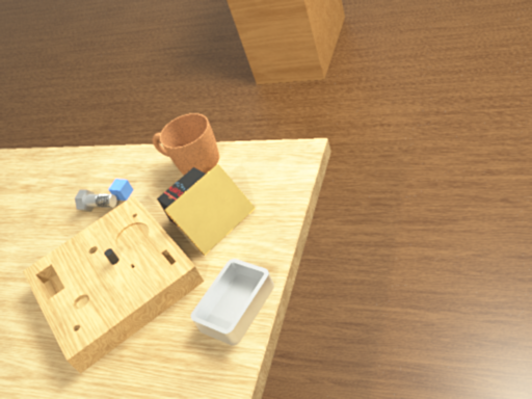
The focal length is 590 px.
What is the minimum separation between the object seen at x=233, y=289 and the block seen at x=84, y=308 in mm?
roughly 33 millimetres
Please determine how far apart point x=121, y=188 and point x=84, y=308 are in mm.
roughly 223 millimetres
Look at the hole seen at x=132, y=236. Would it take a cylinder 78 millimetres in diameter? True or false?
false
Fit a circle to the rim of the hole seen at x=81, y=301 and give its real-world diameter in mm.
roughly 22 millimetres
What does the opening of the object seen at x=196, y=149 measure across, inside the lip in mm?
roughly 75 millimetres
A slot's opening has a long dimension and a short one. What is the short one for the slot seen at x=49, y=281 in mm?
roughly 25 millimetres
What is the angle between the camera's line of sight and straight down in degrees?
roughly 47°
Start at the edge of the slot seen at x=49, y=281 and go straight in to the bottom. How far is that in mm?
roughly 21 millimetres
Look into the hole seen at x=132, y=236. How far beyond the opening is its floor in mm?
roughly 3 millimetres
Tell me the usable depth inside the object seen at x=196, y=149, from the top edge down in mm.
roughly 63 millimetres
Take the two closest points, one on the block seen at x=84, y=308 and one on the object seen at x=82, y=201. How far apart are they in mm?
roughly 35 millimetres
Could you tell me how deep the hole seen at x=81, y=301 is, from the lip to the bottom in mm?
roughly 6 millimetres
